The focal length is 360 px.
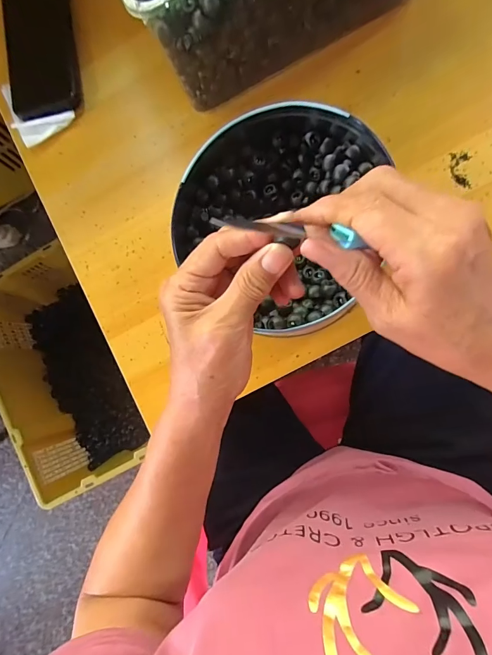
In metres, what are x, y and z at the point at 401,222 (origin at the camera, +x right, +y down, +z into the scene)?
(0.075, -0.051, 0.182)

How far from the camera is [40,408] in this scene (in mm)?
779

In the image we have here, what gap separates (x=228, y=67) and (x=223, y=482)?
0.459 m

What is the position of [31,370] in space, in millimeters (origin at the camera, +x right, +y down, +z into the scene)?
(-493, 100, 804)

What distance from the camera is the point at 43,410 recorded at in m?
0.784

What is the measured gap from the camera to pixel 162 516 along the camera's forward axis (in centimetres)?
27.5

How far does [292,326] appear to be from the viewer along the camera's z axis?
31.9 centimetres

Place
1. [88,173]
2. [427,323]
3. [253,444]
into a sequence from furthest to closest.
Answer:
1. [253,444]
2. [88,173]
3. [427,323]

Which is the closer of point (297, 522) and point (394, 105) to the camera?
point (297, 522)

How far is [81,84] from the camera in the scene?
424 mm

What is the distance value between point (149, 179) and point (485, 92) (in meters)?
0.349

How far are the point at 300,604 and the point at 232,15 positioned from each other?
1.369 ft

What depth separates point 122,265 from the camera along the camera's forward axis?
394 mm

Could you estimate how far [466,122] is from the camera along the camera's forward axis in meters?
0.371

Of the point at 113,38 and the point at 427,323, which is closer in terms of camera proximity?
the point at 427,323

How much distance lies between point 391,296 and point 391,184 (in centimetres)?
5.8

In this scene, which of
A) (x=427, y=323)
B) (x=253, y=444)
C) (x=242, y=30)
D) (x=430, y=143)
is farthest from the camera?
(x=253, y=444)

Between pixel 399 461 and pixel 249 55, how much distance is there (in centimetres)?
44.1

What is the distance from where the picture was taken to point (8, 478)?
929 mm

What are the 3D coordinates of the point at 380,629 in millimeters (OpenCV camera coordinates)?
(67, 151, 177)

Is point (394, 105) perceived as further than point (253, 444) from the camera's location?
No

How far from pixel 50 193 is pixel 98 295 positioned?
0.433 feet

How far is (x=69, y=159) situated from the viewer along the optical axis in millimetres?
415
